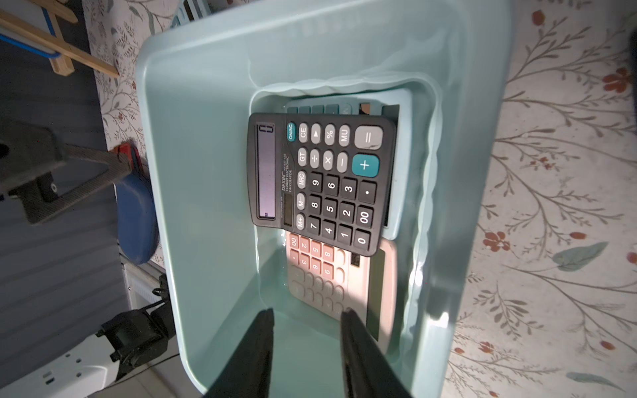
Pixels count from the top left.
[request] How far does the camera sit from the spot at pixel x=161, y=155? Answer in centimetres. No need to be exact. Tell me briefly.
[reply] The camera is separated from the spot at pixel x=161, y=155 by 18cm.
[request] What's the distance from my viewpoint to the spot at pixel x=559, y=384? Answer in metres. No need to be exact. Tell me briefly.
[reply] Seen from the camera, the spot at pixel x=559, y=384 lies at a depth of 0.20m.
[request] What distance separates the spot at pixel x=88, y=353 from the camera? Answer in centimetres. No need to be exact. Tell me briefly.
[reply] From the lens, the spot at pixel x=88, y=353 is about 35cm away.
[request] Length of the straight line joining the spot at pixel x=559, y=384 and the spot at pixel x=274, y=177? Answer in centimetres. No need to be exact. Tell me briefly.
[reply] The straight-line distance between the spot at pixel x=559, y=384 and the spot at pixel x=274, y=177 is 32cm.
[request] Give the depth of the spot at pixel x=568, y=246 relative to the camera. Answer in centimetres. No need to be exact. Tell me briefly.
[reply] The spot at pixel x=568, y=246 lies at roughly 18cm from the camera.
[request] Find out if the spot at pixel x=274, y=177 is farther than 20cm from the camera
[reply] yep
